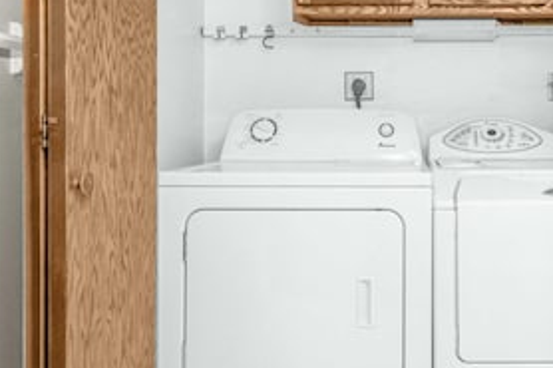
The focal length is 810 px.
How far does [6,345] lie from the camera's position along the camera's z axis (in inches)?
66.3

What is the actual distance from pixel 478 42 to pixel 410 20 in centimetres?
31

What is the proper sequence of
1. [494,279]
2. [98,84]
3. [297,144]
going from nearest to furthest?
1. [98,84]
2. [494,279]
3. [297,144]

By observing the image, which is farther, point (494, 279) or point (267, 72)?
point (267, 72)

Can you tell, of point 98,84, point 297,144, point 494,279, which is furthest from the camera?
point 297,144

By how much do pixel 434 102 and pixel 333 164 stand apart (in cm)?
50

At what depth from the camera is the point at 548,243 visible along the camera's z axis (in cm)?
204

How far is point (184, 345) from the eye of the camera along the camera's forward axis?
7.33ft

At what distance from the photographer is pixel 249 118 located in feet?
9.15

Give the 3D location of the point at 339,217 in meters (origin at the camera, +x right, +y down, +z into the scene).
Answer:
(0.17, 0.09, 2.15)

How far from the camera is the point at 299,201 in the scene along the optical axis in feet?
7.10

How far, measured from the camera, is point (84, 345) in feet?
4.97

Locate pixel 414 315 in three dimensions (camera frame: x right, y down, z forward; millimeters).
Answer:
(367, 348, 2123)

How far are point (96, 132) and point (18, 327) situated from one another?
0.46 meters

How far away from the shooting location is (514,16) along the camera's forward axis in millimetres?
2597

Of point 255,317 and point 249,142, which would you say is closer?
point 255,317

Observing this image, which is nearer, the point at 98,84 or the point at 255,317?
the point at 98,84

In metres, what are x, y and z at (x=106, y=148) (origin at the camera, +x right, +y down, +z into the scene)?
(-0.32, -0.07, 1.61)

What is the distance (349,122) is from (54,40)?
147cm

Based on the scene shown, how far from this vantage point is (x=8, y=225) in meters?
1.69

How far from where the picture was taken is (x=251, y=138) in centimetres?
275

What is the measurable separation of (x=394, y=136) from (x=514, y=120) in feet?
1.49

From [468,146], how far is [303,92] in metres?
0.65
